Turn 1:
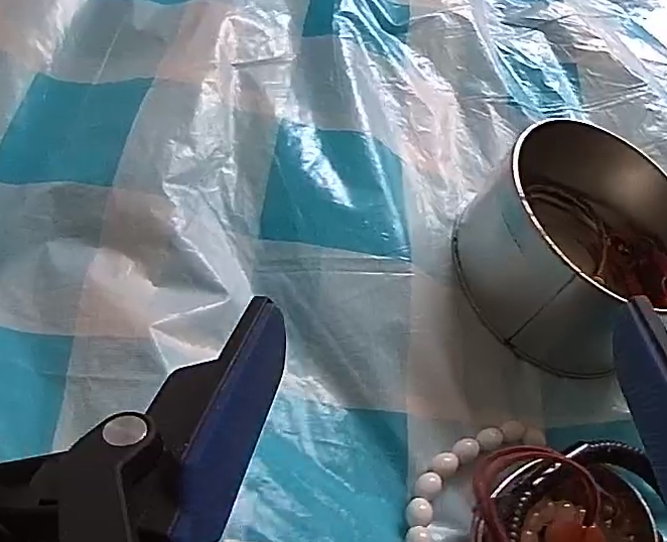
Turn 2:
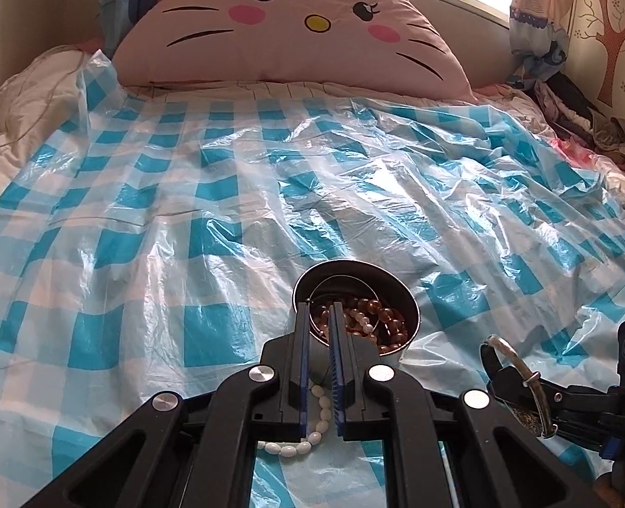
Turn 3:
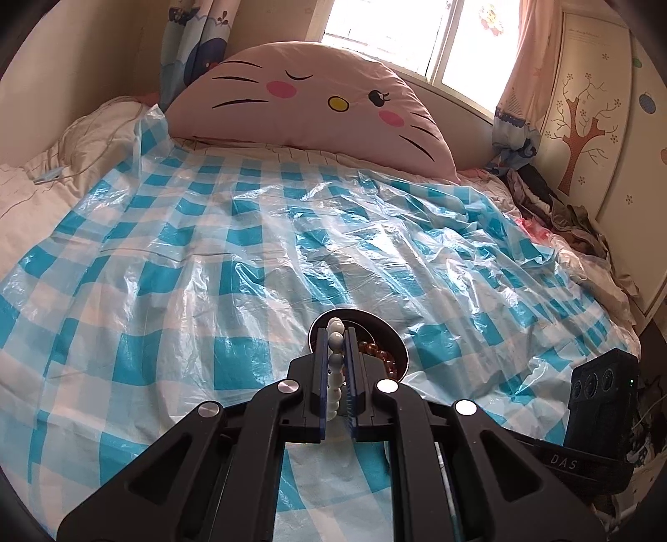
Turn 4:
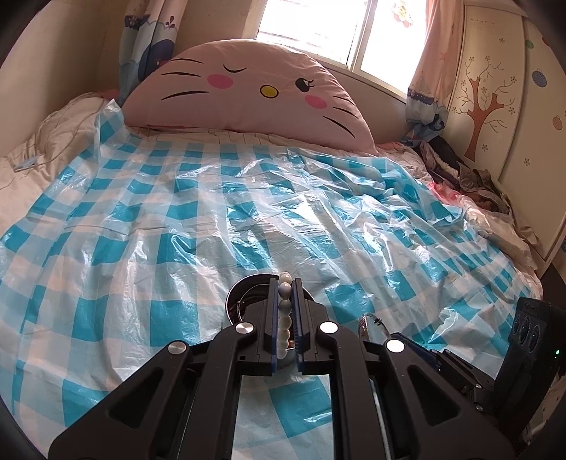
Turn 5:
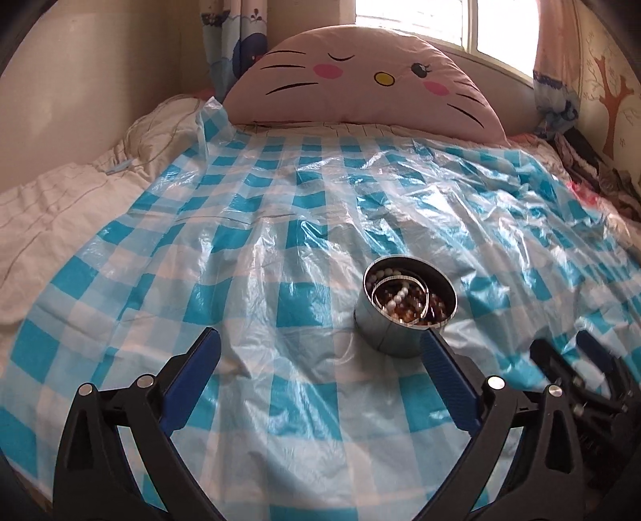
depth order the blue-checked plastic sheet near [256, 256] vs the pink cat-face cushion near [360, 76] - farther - the pink cat-face cushion
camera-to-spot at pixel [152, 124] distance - 549 millimetres
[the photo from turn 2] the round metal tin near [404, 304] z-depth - 245 millimetres
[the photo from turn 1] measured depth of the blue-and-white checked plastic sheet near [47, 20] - 239 millimetres
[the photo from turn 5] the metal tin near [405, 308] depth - 223 millimetres
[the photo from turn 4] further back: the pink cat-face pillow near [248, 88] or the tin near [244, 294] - the pink cat-face pillow
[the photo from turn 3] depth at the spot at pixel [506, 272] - 477 millimetres
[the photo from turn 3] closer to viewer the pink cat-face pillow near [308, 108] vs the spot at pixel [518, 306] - the spot at pixel [518, 306]
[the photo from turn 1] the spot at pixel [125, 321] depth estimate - 182 millimetres
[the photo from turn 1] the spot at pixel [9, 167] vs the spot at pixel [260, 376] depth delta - 94 millimetres
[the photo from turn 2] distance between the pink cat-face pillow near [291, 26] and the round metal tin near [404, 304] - 788 millimetres
